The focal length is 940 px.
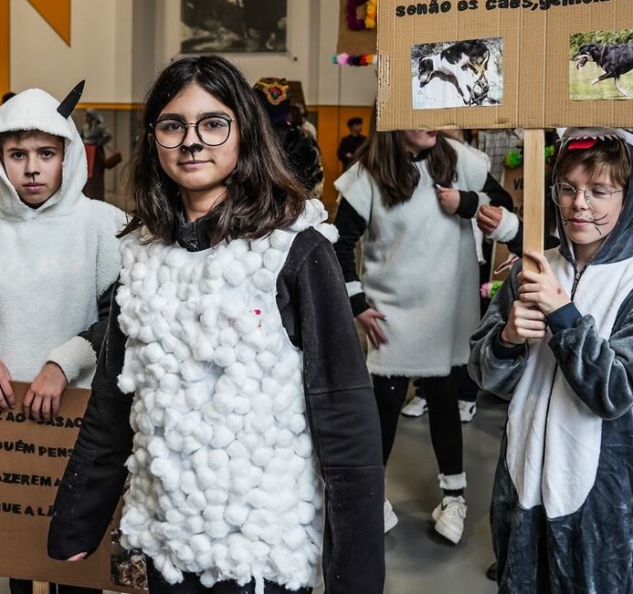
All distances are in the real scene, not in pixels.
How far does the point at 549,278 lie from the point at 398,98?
43cm

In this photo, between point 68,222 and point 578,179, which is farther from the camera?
point 68,222

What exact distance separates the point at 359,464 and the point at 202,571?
1.02 ft

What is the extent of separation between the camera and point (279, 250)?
57.5 inches

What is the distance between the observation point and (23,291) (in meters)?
2.15

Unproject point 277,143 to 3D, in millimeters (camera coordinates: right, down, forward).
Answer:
(-65, -256, 1562)

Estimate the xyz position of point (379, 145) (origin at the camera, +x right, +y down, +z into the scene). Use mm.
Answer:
(208, -501, 3089)

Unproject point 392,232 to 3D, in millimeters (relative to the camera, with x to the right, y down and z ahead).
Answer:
(255, -218, 3152)

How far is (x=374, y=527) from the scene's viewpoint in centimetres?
143

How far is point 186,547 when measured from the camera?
4.87 ft

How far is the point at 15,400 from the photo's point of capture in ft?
6.70

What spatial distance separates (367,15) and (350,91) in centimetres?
220

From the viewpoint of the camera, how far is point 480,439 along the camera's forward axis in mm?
4287

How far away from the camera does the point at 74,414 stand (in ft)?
6.70

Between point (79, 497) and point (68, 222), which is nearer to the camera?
point (79, 497)

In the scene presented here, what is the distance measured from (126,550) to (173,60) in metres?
1.08

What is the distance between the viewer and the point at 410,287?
315 centimetres

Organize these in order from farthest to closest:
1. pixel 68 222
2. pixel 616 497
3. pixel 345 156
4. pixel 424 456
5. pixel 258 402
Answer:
pixel 345 156 > pixel 424 456 > pixel 68 222 > pixel 616 497 > pixel 258 402

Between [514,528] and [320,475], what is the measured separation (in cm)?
56

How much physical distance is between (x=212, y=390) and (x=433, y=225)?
1.79 meters

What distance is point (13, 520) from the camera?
210 centimetres

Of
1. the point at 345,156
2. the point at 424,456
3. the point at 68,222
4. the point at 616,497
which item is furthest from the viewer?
the point at 345,156

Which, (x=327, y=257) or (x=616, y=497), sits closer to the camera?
(x=327, y=257)
